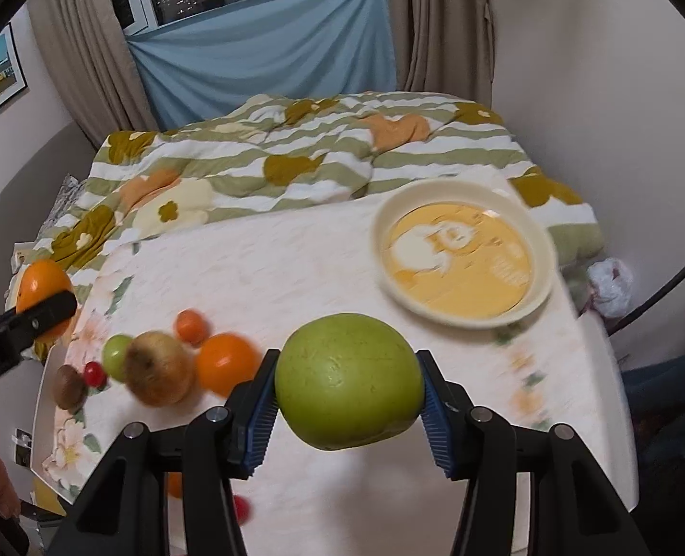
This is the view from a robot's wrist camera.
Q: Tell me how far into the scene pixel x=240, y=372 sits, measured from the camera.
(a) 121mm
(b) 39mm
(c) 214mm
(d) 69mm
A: c
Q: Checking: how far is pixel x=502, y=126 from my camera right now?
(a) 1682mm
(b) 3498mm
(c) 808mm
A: c
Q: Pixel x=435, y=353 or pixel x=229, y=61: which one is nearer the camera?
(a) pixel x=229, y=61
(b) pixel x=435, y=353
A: b
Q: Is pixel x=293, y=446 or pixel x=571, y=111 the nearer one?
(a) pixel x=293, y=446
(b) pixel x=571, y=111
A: a
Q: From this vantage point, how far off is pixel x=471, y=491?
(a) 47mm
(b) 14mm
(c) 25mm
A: a
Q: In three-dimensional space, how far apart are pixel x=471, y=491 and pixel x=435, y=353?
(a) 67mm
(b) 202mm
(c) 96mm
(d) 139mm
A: b
